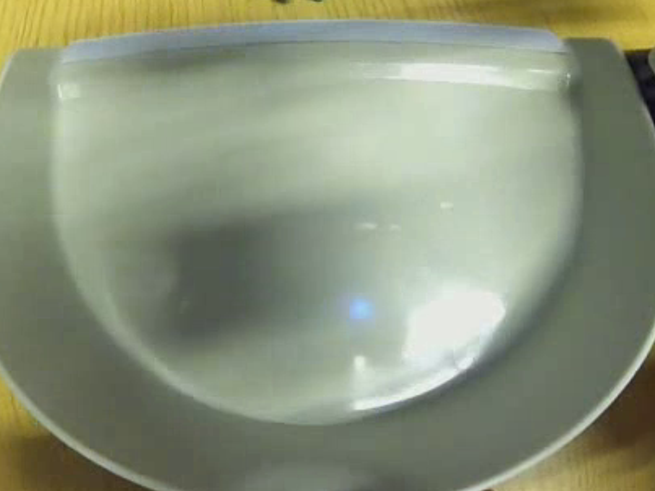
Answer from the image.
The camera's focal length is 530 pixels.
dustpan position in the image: (324, 223)
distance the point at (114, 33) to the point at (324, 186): 12 centimeters.
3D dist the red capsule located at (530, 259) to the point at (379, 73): Red capsule not visible.
